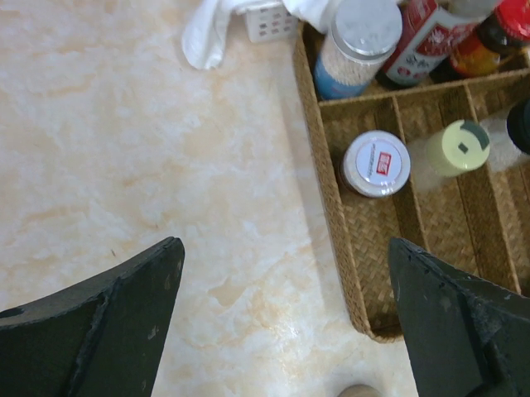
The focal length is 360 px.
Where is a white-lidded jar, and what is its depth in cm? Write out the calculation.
Location: (374, 169)
Edge pixels: (362, 195), (392, 135)
Size in pixels = √((392 − 362)² + (195 − 135)²) = 67 px
Physical size ≈ 6.4 cm
Distance from the camera = focal length × physical size / size in pixels = 360 × 6.4 / 67 = 34.4 cm
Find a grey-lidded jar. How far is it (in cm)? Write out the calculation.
Location: (364, 32)
Edge pixels: (325, 36), (385, 60)
Size in pixels = √((385 − 325)² + (60 − 36)²) = 65 px
Physical size ≈ 5.6 cm
Distance from the camera = focal length × physical size / size in pixels = 360 × 5.6 / 65 = 31.0 cm
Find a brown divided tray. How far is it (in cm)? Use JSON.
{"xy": [496, 223], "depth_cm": 38.1}
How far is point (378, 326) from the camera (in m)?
0.411
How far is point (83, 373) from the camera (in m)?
0.075
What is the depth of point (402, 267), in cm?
12.9
